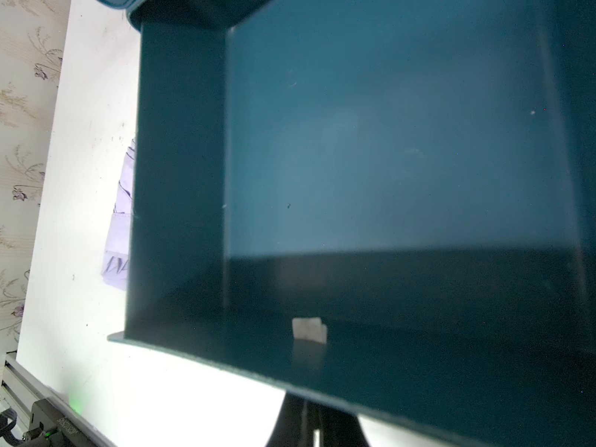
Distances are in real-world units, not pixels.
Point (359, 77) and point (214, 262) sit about 0.12 metres from each other.
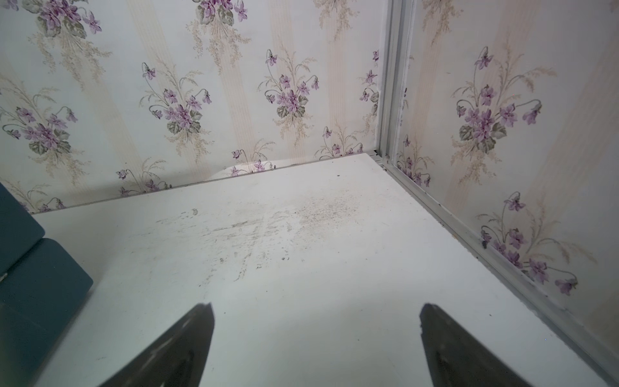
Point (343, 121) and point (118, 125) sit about 0.46 metres from each other.
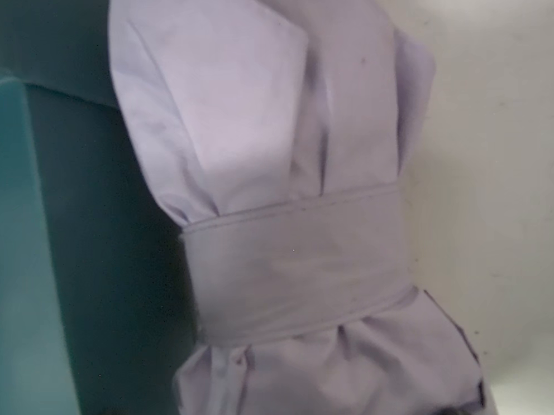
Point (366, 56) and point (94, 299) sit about 0.09 metres from each other.
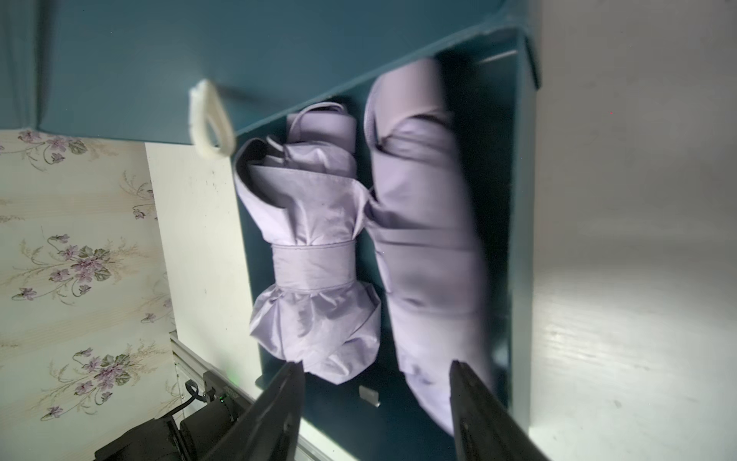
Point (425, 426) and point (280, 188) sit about 0.16 metres from each other.
